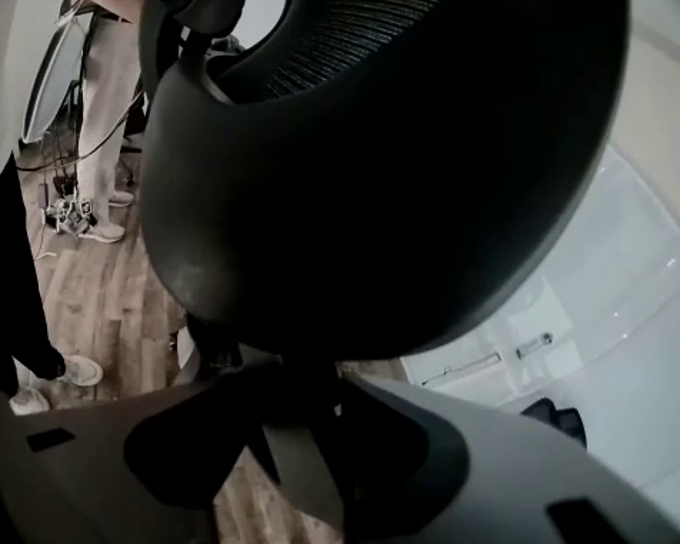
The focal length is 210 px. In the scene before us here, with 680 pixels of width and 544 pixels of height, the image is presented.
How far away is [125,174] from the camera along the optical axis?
1097 mm

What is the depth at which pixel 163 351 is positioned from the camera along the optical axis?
0.778m

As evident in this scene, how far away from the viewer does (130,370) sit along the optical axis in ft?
2.078

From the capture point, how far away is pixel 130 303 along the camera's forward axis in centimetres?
78.6

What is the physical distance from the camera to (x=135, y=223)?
3.347 feet

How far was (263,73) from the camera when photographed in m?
0.243

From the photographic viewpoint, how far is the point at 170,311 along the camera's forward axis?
2.970 feet

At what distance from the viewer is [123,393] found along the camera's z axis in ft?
1.823

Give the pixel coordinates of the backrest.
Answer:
(383, 122)
